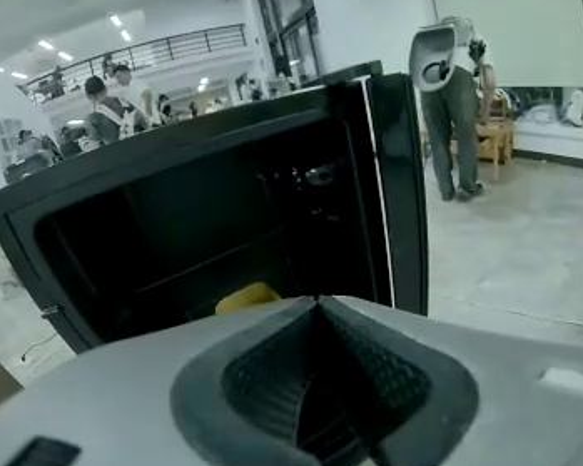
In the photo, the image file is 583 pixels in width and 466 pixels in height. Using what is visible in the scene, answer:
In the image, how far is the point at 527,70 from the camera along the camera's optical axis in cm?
160.7

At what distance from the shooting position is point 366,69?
0.204 m

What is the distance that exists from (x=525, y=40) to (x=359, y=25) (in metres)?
2.439

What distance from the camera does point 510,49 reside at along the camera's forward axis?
1.622 m

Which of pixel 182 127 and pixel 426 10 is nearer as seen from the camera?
pixel 182 127

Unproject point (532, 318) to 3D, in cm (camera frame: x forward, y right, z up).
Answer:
(86.6, 103.9, -45.4)

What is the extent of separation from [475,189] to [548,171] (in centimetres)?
93.6

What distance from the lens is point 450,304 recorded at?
1.127 m

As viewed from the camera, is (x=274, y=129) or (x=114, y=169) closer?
(x=114, y=169)

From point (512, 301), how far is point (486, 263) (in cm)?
30.0

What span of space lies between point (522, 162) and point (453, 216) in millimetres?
1318

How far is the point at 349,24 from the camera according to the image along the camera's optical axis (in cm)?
306.8

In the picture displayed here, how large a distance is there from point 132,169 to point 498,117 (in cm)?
297.3

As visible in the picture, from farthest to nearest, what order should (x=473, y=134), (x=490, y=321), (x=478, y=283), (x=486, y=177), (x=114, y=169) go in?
(x=486, y=177)
(x=473, y=134)
(x=478, y=283)
(x=490, y=321)
(x=114, y=169)

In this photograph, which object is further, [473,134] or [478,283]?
[473,134]

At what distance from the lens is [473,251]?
133.3 centimetres

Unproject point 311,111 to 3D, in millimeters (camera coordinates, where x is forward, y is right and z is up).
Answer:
(233, 19, 121)

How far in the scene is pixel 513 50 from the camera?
1606mm

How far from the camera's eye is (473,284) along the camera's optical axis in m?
1.155

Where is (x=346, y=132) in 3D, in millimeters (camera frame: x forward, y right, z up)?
(256, 60, 108)

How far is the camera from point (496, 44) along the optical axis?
1712mm

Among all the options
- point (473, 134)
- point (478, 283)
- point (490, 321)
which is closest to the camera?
point (490, 321)

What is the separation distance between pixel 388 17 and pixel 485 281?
3500 millimetres
